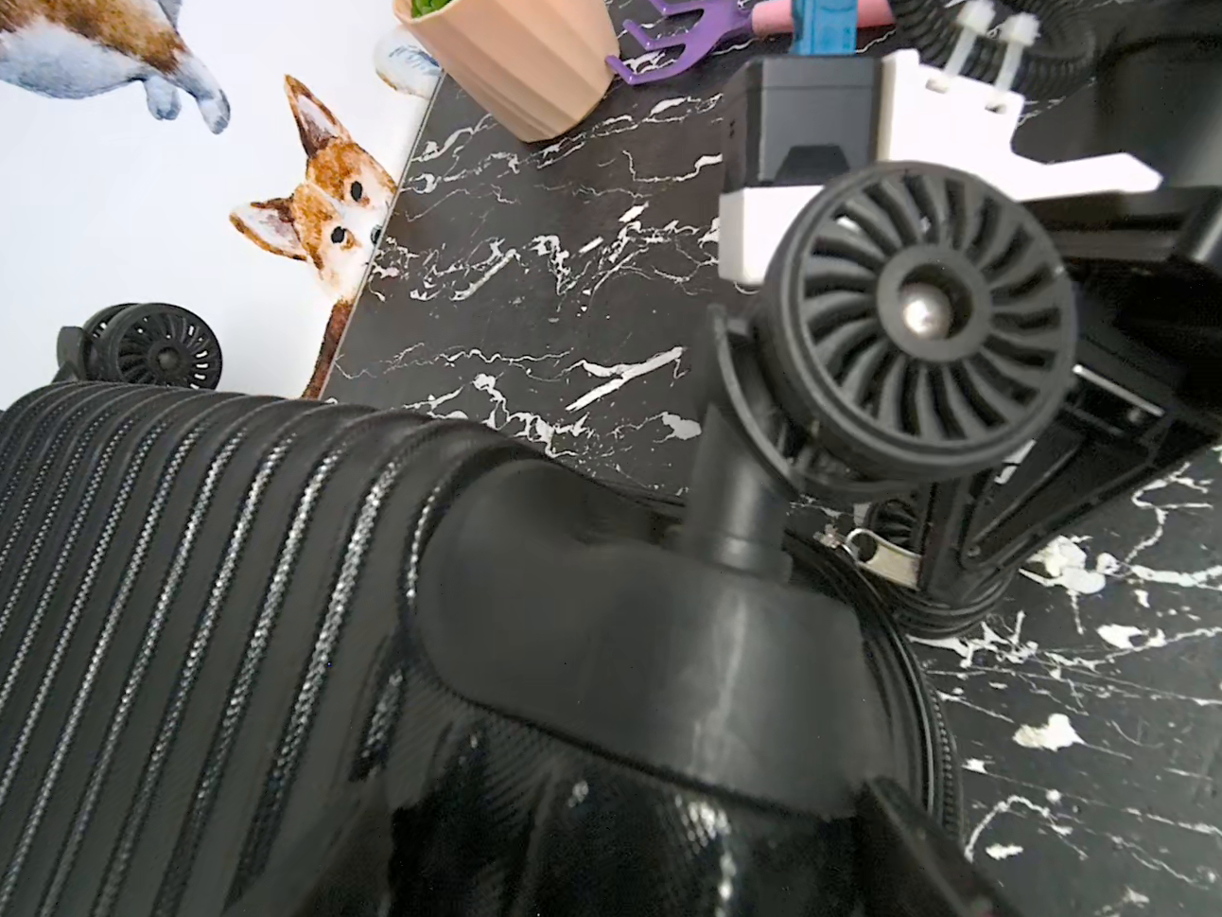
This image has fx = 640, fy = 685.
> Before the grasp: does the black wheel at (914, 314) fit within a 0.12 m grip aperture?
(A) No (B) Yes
B
